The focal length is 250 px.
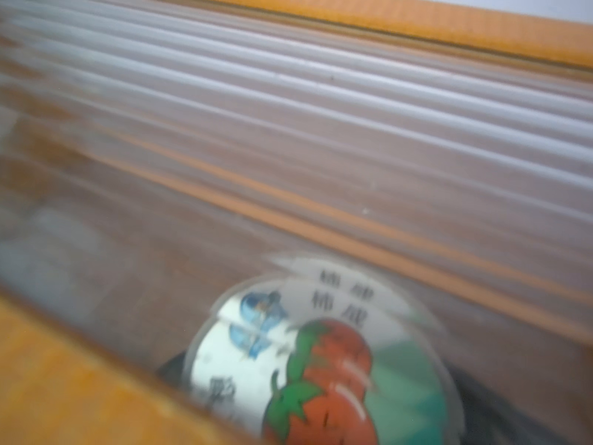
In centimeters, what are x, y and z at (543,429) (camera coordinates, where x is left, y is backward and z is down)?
(-15.2, -14.9, 11.9)

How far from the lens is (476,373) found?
0.167m

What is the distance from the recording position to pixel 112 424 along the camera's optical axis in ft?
0.235

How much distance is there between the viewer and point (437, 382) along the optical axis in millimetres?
82

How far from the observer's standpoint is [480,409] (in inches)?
2.49

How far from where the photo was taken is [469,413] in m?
0.069

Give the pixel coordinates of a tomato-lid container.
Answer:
[325, 366]

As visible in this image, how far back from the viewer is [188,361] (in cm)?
8.9

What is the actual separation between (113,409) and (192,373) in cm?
4.4

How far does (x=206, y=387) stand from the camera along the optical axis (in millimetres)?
83

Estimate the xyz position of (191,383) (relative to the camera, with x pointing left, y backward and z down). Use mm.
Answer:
(35, -84, 50)

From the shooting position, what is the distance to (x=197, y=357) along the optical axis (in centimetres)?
8.9
